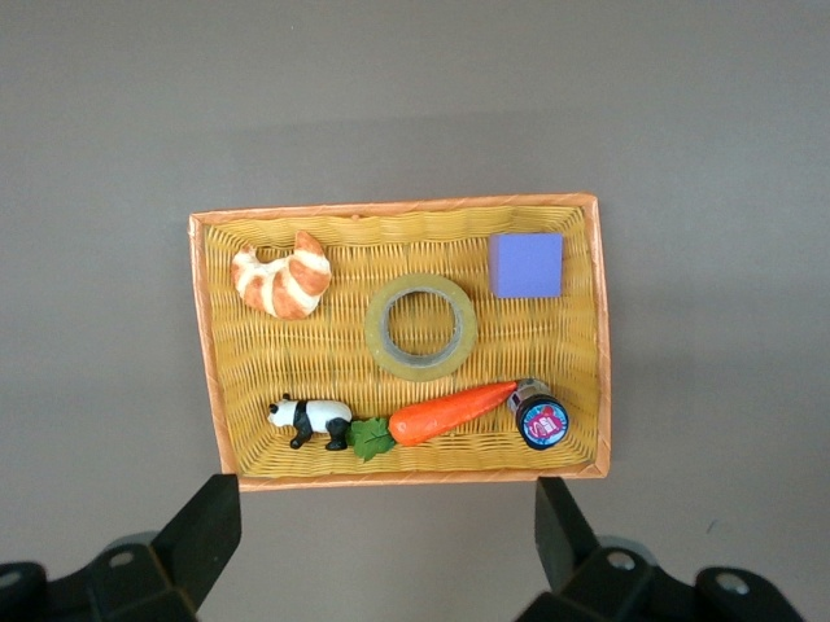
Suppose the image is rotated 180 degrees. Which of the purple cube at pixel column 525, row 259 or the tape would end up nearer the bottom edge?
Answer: the purple cube
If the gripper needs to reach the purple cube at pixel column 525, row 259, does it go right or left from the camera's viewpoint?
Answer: right
